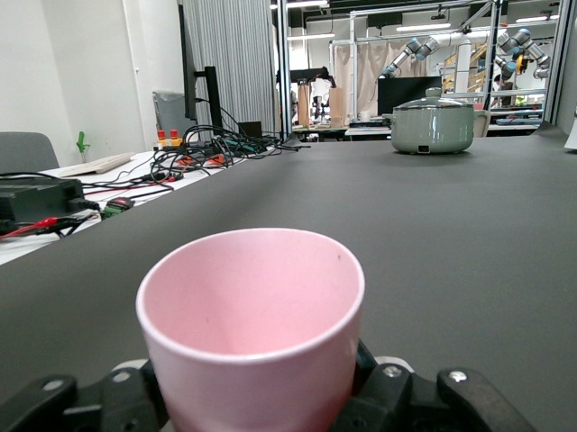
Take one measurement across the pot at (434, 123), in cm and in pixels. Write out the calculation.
Actual span ~ 23.7 cm
Edge pixels: (392, 122), (474, 118)
Apparent span = sqrt((474 - 392)**2 + (122 - 118)**2) = 82 px
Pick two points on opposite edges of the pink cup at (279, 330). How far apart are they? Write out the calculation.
Actual span ~ 5.5 cm
Edge pixels: (143, 330), (358, 330)
Apparent span = 358 - 143 = 215 px
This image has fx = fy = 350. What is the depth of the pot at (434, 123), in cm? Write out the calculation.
Depth = focal length * actual span / apparent span = 350 * 23.7 / 82 = 101.2 cm
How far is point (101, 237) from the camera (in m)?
0.429
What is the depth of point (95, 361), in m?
0.201
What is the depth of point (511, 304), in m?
0.238
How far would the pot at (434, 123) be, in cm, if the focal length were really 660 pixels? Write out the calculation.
Depth = focal length * actual span / apparent span = 660 * 23.7 / 82 = 190.8 cm
